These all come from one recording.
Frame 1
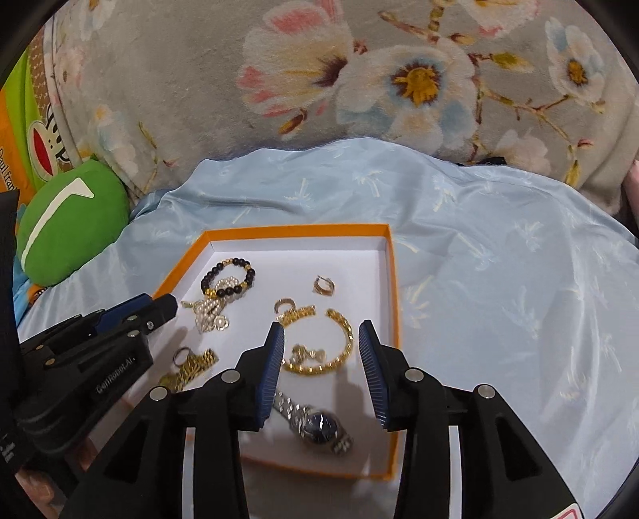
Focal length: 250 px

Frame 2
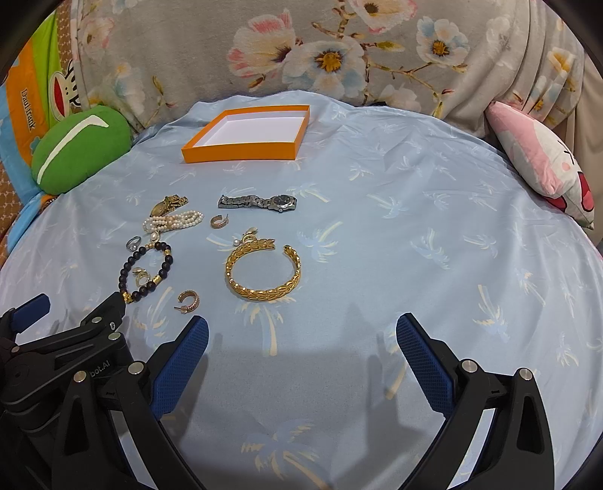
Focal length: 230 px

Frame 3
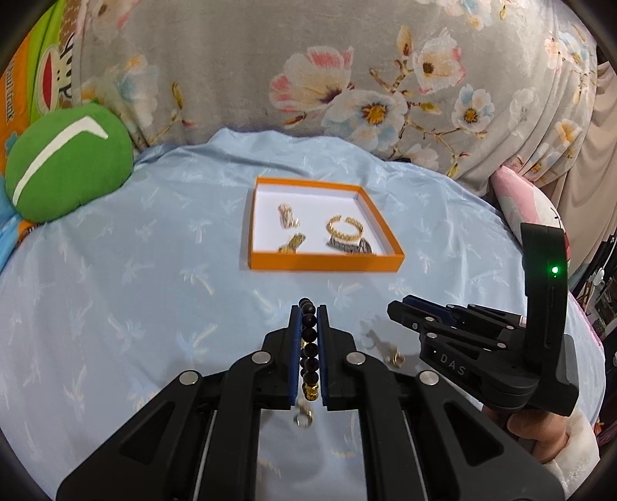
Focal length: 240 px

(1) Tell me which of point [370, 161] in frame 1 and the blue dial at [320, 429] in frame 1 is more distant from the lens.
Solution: Point [370, 161] in frame 1.
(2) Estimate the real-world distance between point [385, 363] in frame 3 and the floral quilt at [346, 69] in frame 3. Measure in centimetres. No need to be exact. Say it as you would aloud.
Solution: Fifty-five centimetres.
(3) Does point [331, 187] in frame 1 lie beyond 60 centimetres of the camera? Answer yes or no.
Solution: No.
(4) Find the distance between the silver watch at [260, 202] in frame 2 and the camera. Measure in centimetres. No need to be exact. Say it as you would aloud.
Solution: Twenty-four centimetres.
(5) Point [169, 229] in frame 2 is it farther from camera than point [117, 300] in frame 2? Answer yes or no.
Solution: Yes.
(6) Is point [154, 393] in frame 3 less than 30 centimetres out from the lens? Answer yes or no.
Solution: Yes.
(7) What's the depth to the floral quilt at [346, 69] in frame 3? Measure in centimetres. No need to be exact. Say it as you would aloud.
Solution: Forty-one centimetres.
